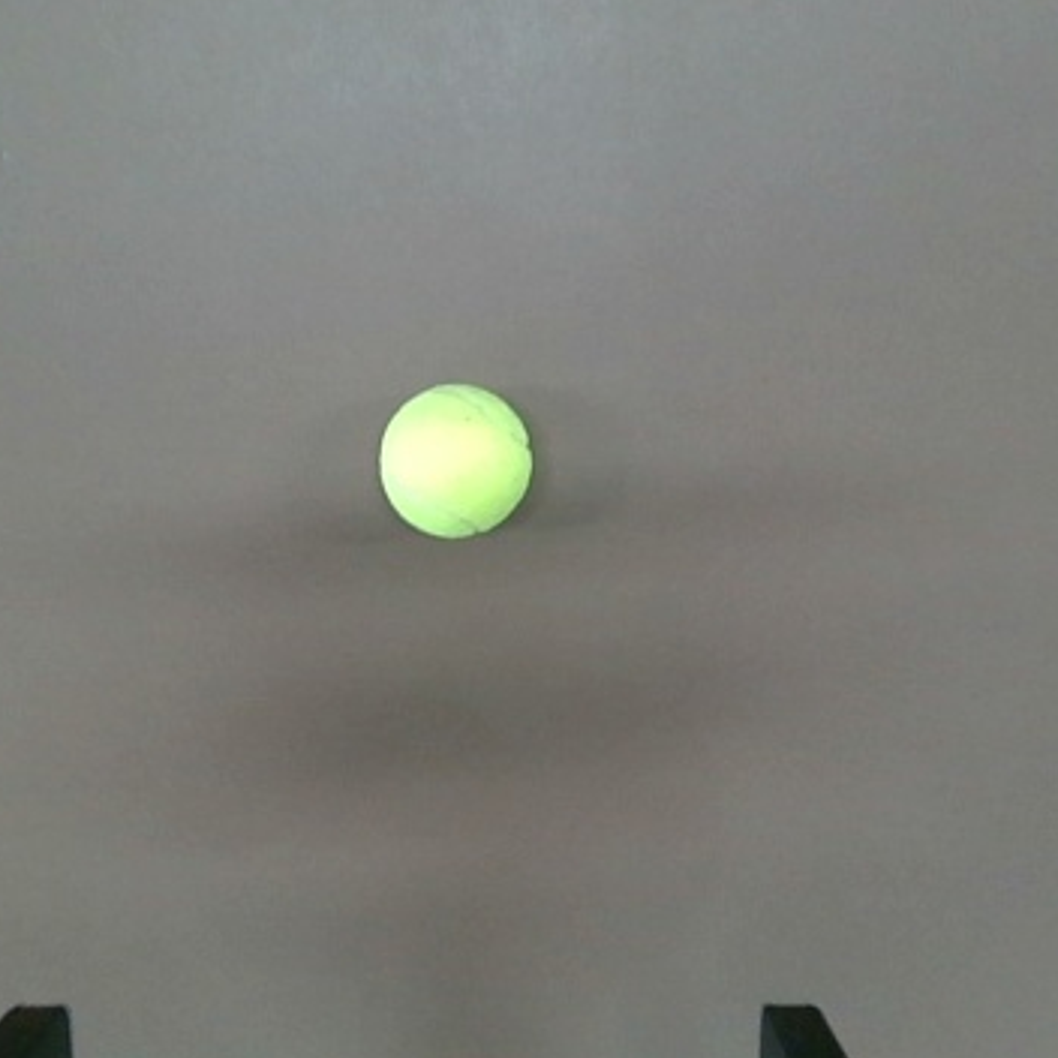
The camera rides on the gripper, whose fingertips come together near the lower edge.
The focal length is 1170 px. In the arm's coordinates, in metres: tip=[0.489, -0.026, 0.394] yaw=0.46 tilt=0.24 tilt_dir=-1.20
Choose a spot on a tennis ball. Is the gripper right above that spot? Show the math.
Tennis ball: at (455, 458)
Where the gripper would land: (482, 473)
Gap right in the picture ≈ -0.011 m
Gap up in the picture ≈ 0.007 m
Picture right, in the arm's axes = (cos(yaw), sin(yaw)) = (cos(0.46), sin(0.46)) = (0.896, 0.444)
Picture up, in the arm's axes = (-sin(yaw), cos(yaw)) = (-0.444, 0.896)
Move = gap right · picture right + gap up · picture up = -0.011 · (0.896, 0.444) + 0.007 · (-0.444, 0.896) = (-0.013, 0.001) m
Target = tip + move = (0.489, -0.026) + (-0.013, 0.001) = (0.476, -0.025) m
Distance to move = √((-0.013)² + 0.001²) = 0.013 m
Lined up (within 0.02 m)? 0.013 < 0.02, so yes
